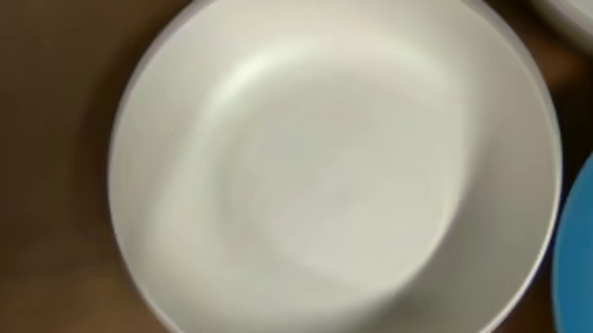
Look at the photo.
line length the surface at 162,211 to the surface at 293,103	9.0 cm
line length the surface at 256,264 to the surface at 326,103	9.3 cm
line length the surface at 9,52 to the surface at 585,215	32.1 cm
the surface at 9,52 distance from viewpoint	39.0 cm
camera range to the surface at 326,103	35.9 cm
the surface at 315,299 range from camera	32.8 cm
